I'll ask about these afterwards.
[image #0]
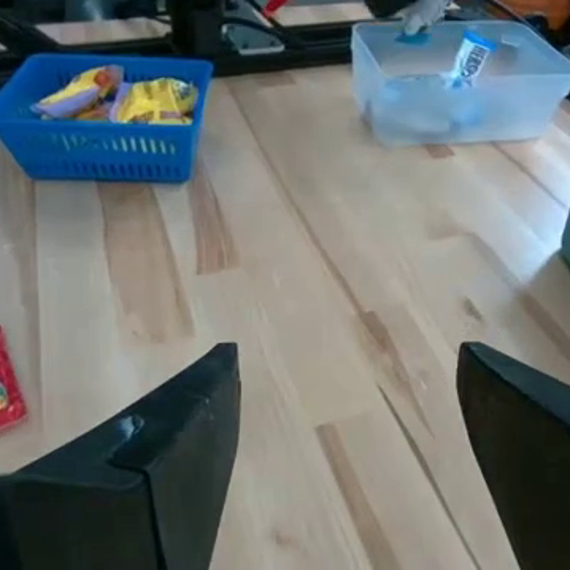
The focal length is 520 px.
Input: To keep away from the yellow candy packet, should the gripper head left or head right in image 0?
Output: right
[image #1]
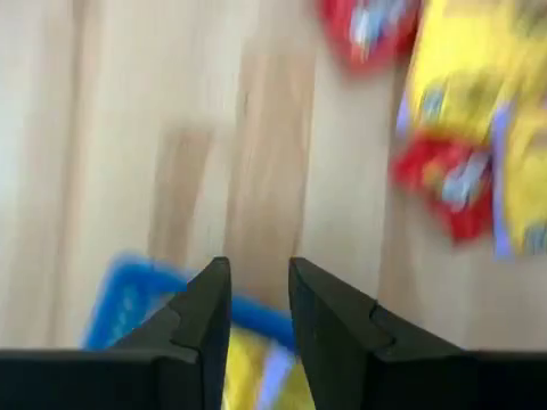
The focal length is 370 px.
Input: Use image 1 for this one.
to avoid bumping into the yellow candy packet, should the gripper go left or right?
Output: left
